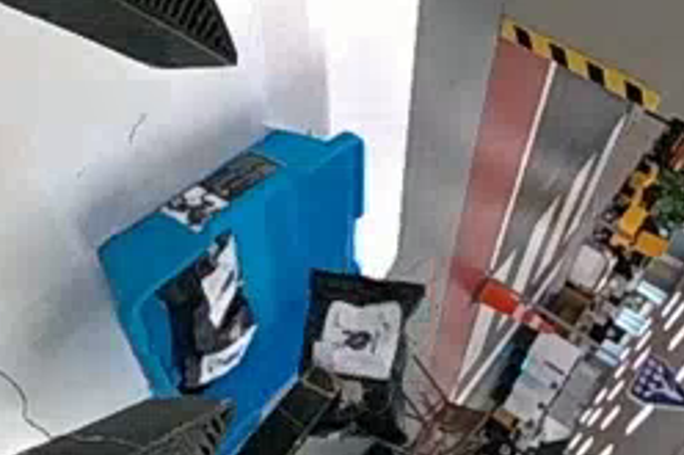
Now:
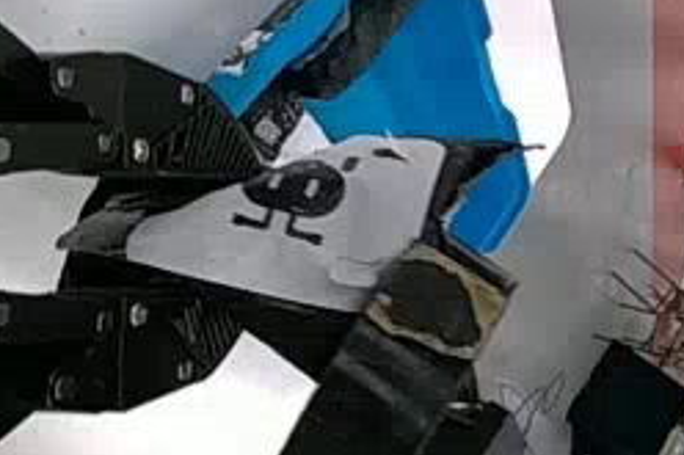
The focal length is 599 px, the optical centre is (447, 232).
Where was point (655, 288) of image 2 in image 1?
[426, 396]
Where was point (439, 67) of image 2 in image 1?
[317, 225]
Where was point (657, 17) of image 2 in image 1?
[477, 160]
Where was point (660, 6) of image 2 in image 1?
[481, 151]
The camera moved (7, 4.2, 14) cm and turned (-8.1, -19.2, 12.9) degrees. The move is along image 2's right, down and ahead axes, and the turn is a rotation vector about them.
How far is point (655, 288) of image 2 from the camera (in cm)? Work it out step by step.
In image 1: (426, 396)
Lens distortion: small
With the camera's turn undone = (426, 396) rotated by (8.1, 19.2, -12.9) degrees = (658, 292)
Disparity in y = 292 - 288 = 4 px, too small to triangulate
Depth by eye ≈ 515.5 cm
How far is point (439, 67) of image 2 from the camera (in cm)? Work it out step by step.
In image 1: (317, 225)
Lens distortion: small
With the camera's turn undone = (317, 225) rotated by (8.1, 19.2, -12.9) degrees = (511, 147)
Disparity in y = 147 - 67 = 80 px
Pixels from centre = 147 - 232 = -85 px
Depth = (focal length · move down - pixels from centre · move ahead) / disparity = (599 · 4.2 - (-85) · 14) / 80 = (2515.8 - (-1190)) / 80 = 3705.8 / 80 = 46.3 cm
